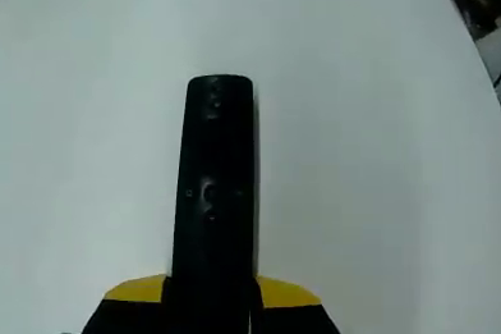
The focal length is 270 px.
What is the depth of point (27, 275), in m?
0.126
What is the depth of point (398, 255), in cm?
12.4
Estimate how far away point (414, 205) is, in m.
0.134
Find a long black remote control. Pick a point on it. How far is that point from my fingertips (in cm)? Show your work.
Where the fingertips would meet: pixel (207, 245), depth ≈ 12.4 cm
Long black remote control: pixel (208, 284), depth ≈ 11.3 cm
Ahead = object depth − fingertip depth = 11.3 − 12.4 = -1.1 cm
Right of the fingertips ≈ 0.1 cm
Down from the fingertips ≈ 1.6 cm
Distance = √(ahead² + right² + down²) = √((-1.1)² + 0.1² + 1.6²) = 1.9 cm
